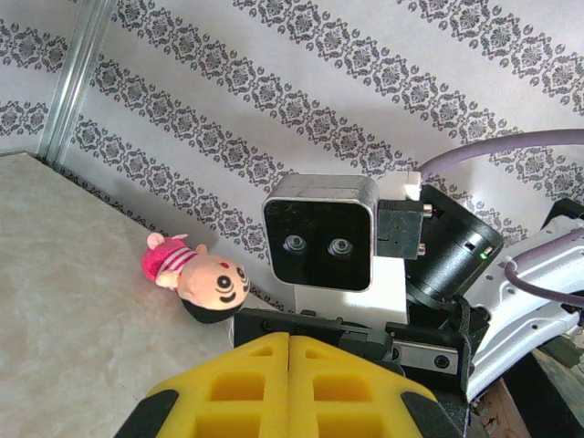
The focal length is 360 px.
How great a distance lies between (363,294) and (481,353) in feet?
1.022

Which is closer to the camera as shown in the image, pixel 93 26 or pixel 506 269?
pixel 506 269

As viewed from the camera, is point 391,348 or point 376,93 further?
point 376,93

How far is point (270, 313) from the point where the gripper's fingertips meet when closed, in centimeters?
7.5

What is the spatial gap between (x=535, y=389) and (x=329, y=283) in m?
0.702

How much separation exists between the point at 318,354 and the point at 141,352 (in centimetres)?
45.1

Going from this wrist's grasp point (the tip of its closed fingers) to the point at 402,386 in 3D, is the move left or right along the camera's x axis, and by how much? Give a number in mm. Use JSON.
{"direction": "right", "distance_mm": 21}

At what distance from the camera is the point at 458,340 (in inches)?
5.94

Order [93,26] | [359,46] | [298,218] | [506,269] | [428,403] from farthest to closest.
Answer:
[93,26] > [359,46] > [506,269] > [298,218] > [428,403]

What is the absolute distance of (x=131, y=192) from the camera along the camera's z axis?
0.780 meters

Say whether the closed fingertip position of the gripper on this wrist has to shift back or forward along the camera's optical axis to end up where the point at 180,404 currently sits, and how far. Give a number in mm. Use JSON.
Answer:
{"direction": "back", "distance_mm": 34}

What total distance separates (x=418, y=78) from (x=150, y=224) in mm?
613

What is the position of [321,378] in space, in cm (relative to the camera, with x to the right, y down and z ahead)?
(0.7, 3.1, 7.1)

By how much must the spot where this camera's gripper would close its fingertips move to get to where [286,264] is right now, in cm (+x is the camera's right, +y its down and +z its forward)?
(0.0, -1.7, 5.6)

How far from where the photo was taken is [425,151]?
64.8cm

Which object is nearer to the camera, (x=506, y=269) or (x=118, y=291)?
(x=506, y=269)

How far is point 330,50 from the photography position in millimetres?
629

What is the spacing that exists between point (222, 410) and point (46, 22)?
2.561 ft

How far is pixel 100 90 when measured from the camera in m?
0.727

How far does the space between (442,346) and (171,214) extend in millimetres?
702

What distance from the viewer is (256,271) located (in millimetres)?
775

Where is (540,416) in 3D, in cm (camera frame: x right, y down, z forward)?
(43.3, 33.0, 60.3)

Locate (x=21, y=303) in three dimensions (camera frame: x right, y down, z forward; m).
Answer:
(-0.322, 0.099, 0.432)

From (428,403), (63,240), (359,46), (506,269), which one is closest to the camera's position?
(428,403)

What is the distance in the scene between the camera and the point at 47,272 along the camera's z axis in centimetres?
49.2

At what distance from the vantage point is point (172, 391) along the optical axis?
0.210 feet

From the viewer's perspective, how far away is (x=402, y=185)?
14.6 centimetres
